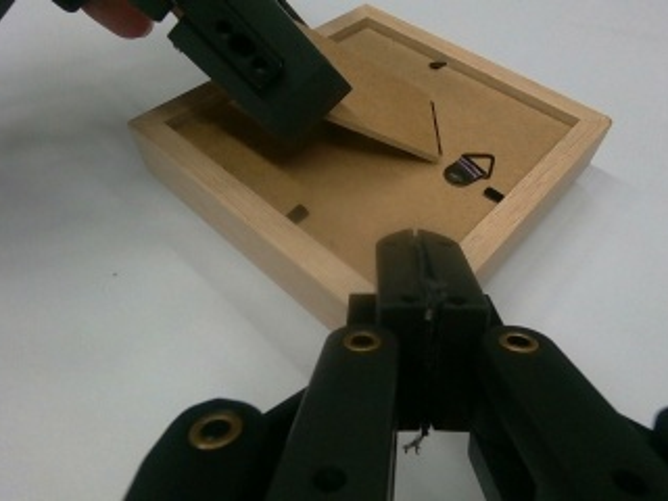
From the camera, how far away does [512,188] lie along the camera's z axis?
0.14 metres

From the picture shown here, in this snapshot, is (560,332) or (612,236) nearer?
(560,332)

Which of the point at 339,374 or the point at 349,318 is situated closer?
the point at 339,374

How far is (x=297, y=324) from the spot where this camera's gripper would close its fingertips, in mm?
47

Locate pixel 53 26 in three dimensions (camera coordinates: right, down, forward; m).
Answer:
(-0.150, -0.121, 0.255)

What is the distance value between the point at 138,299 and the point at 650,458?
143 millimetres

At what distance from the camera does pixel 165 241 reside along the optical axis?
0.17 metres

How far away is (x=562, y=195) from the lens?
174 mm

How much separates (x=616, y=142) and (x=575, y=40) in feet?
0.29

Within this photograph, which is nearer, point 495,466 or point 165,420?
point 495,466

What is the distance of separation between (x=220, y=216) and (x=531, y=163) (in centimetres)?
10.2

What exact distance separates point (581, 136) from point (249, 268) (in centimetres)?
12.1

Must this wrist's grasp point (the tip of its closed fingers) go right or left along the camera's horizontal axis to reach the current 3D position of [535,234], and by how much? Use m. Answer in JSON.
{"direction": "right", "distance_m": 0.057}

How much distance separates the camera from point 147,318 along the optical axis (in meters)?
0.15

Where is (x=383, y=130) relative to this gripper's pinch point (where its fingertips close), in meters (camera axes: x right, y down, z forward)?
(-0.003, -0.042, 0.024)

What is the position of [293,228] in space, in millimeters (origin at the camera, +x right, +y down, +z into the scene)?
(-11, -6, 123)

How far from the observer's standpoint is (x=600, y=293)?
14.7 cm

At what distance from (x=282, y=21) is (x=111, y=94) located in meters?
0.15

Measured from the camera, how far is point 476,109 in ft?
0.54

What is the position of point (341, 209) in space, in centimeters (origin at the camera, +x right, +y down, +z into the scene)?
(0.2, -1.1, 12.7)

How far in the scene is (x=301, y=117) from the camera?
11.6 cm

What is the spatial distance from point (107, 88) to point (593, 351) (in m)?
0.23

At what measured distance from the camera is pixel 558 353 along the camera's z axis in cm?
6.5

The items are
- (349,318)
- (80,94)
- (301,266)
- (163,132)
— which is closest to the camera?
(349,318)

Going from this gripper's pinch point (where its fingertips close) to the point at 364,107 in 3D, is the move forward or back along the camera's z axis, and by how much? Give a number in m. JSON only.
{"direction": "forward", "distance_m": 0.029}

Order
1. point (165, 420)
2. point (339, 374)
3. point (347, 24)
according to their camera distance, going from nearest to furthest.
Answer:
point (339, 374)
point (165, 420)
point (347, 24)

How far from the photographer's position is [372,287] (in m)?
0.10
